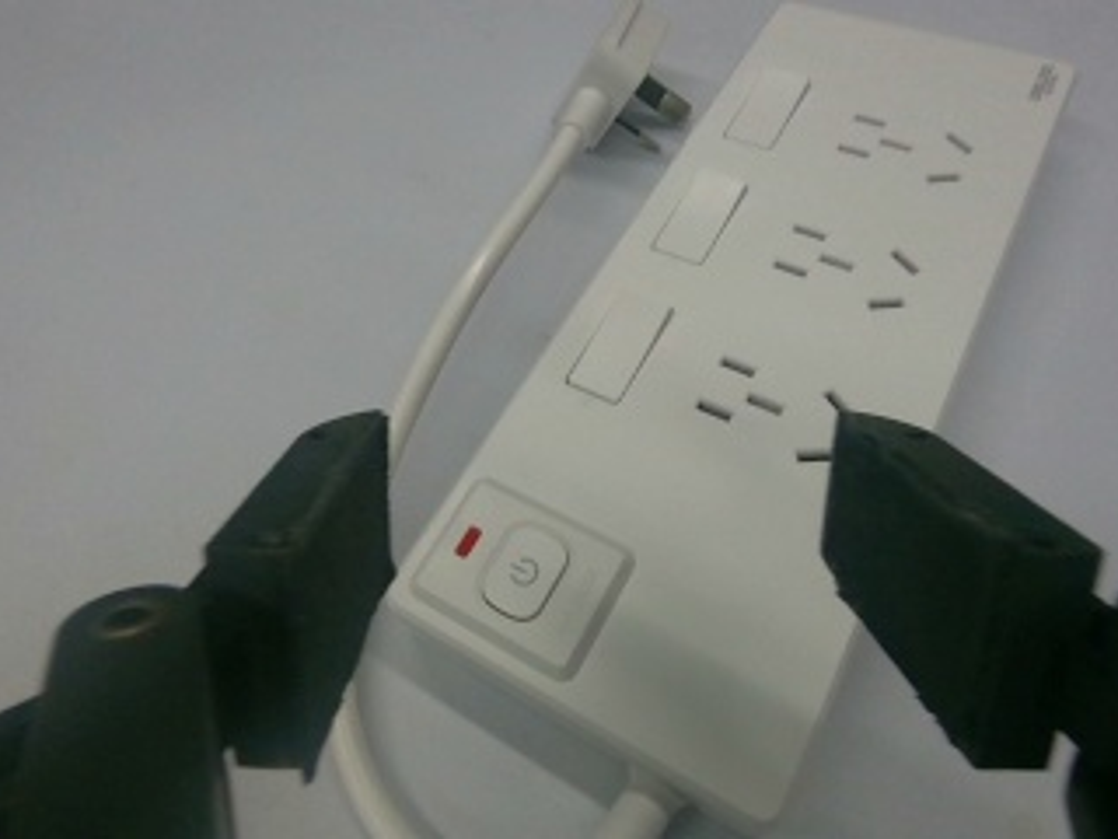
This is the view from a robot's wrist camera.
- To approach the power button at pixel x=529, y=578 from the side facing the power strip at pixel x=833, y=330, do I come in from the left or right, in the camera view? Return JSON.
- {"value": "right"}
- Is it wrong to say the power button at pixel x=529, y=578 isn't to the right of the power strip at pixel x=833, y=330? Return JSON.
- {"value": "no"}
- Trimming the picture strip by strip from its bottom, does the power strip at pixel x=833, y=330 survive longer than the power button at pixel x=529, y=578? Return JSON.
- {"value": "yes"}
